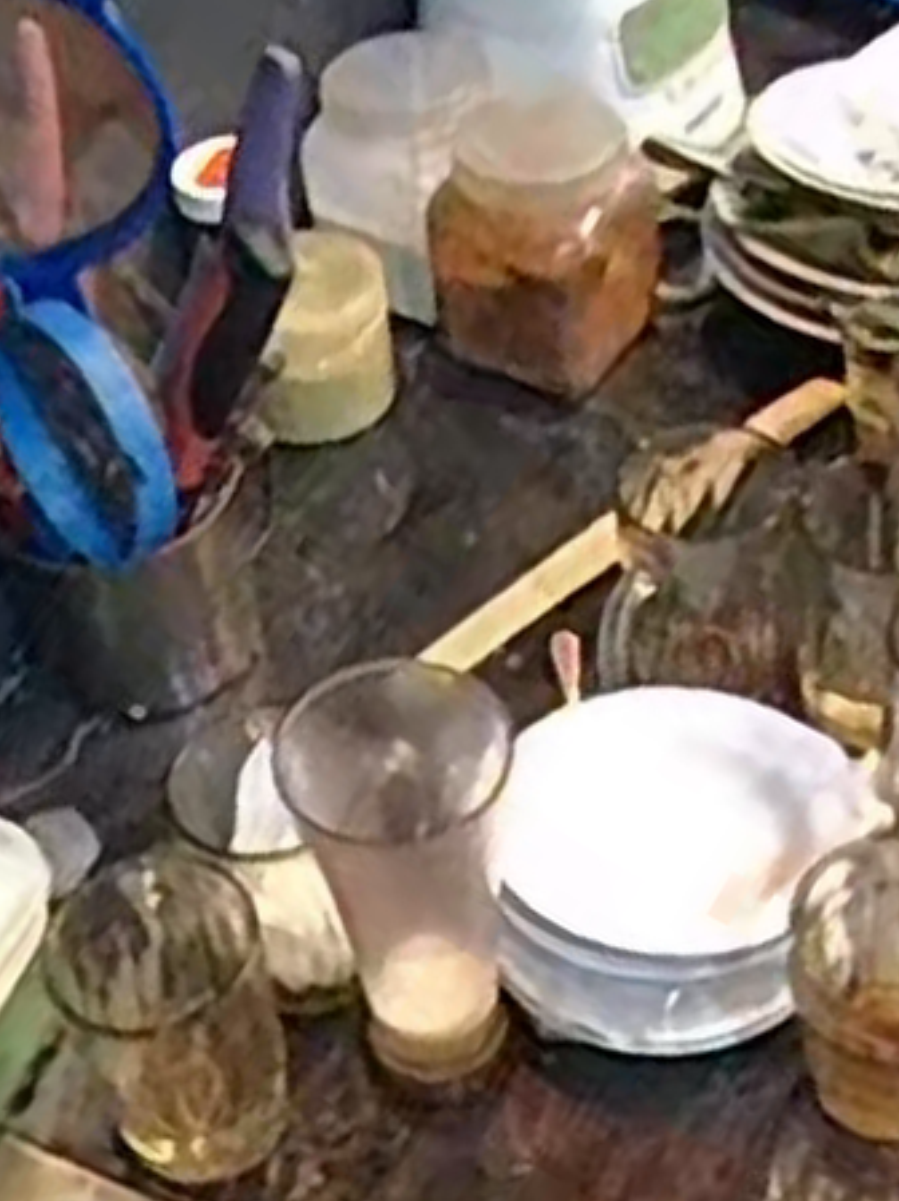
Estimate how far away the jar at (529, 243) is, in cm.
99.7
